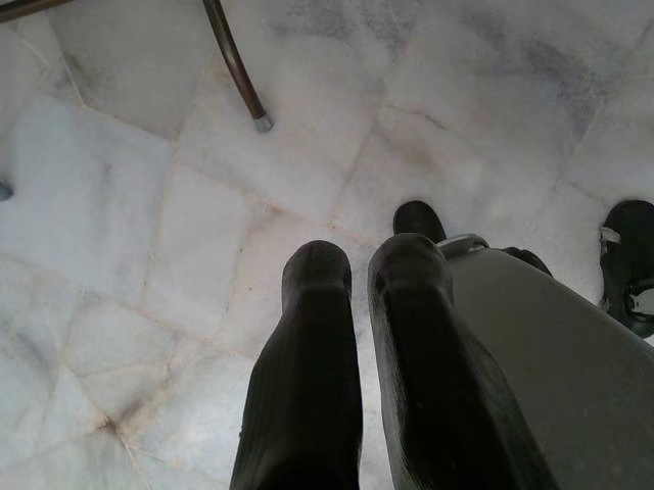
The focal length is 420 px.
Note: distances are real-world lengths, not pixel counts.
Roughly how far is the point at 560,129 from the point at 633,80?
4.26 inches

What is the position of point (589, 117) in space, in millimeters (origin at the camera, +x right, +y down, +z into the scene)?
(356, -174, 567)

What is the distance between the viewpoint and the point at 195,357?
66.6cm

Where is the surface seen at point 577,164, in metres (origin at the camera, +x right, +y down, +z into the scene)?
(0.344, -0.110, 0.573)

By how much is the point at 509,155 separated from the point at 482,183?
53 mm

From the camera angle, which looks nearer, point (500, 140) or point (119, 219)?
point (500, 140)

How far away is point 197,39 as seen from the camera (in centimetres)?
59.9

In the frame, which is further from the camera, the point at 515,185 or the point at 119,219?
the point at 119,219

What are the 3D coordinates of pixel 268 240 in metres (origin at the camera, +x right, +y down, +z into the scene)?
(-0.093, -0.006, 0.629)

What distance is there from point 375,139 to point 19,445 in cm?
80.1

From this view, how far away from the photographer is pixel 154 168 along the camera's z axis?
0.637 m

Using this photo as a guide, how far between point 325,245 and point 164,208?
23.91 inches

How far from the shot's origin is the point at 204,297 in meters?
0.652

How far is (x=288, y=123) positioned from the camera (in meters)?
0.605

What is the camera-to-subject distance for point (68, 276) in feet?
2.228

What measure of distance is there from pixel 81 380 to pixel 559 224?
794 mm

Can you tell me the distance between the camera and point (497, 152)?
1.924ft

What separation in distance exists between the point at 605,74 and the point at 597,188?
154 mm

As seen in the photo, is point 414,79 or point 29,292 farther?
point 29,292

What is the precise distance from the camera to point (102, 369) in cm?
69.0

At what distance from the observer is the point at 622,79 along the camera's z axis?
0.557 metres
